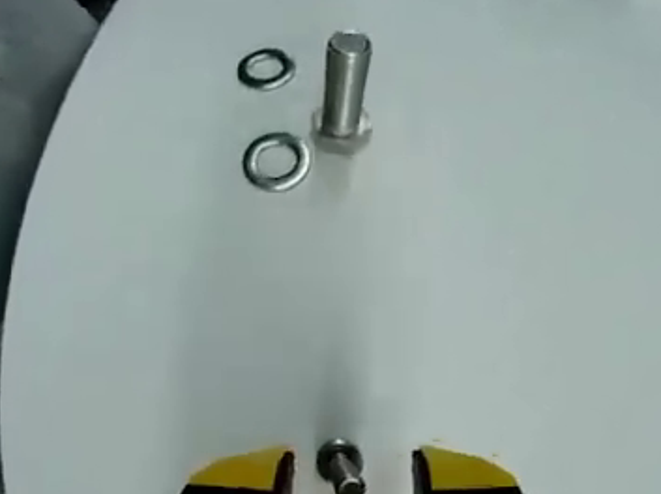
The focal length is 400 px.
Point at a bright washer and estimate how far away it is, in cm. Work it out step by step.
Pixel: (278, 161)
Edge pixels: (242, 161), (311, 161)
Size in the image = 311 − 242 = 69 px
Real size ≈ 3.8 cm
Distance = focal length × real size / size in the image = 400 × 3.8 / 69 = 22.0 cm
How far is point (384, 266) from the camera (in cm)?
19.3
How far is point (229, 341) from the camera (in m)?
0.179
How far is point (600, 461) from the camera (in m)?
0.170
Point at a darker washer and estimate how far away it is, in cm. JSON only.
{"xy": [266, 68], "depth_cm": 22.5}
